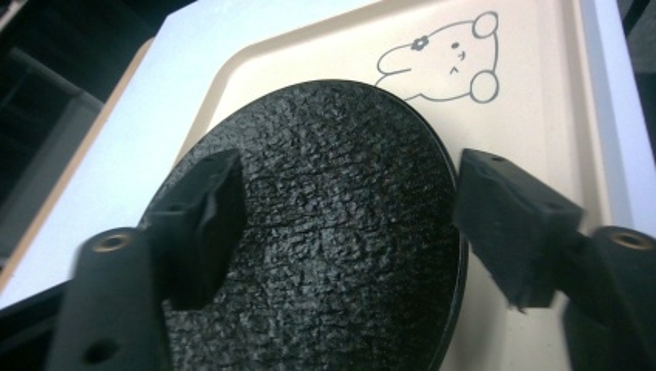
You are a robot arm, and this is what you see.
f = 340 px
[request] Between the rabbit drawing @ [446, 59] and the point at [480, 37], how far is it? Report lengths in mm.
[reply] 21 mm
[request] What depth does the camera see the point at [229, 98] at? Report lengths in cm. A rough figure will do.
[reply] 29 cm
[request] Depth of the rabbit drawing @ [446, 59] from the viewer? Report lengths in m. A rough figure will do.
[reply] 0.19 m
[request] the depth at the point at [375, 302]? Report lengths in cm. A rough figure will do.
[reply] 14 cm
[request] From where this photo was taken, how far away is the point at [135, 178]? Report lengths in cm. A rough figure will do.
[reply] 31 cm
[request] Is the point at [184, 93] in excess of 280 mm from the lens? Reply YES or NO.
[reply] YES
